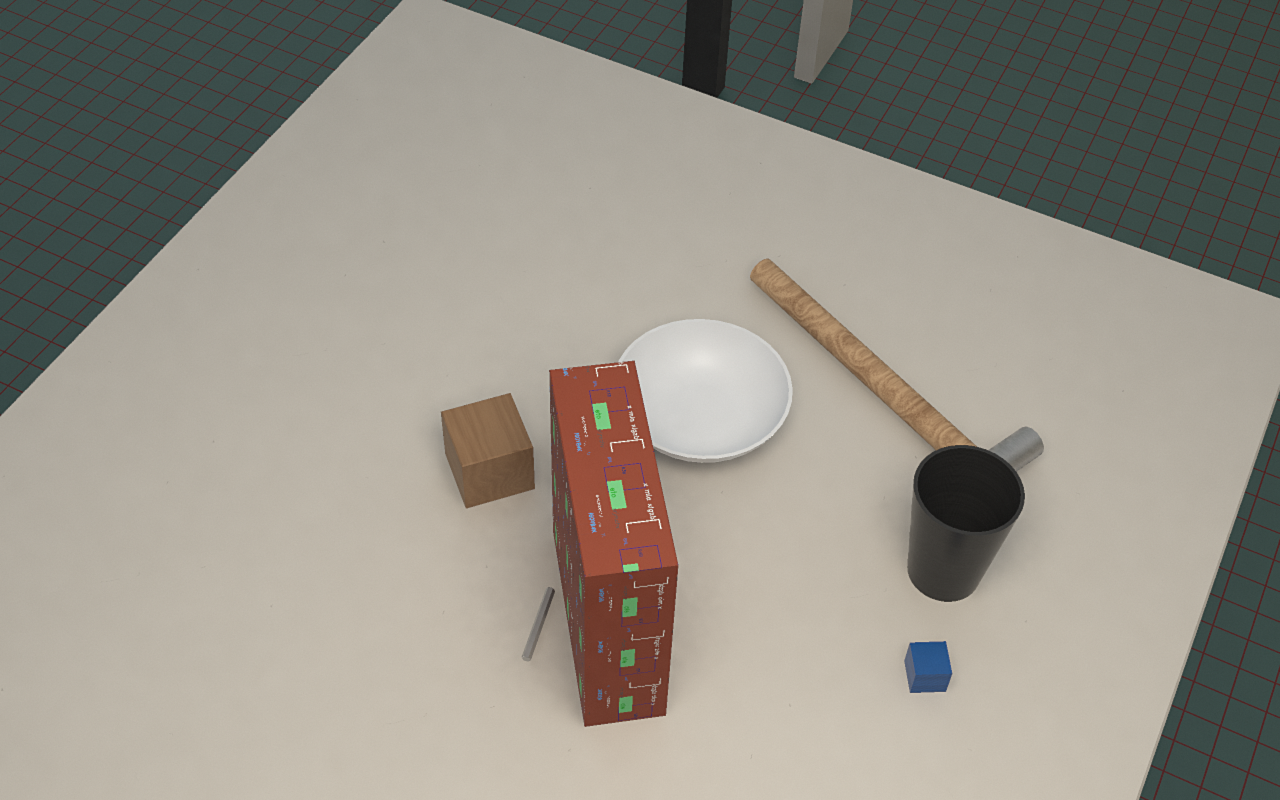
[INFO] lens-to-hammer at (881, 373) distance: 1.38 m
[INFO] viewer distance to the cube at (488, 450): 1.28 m
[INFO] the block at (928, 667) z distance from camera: 1.21 m
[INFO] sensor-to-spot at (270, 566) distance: 1.28 m
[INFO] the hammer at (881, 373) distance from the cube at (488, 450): 0.34 m
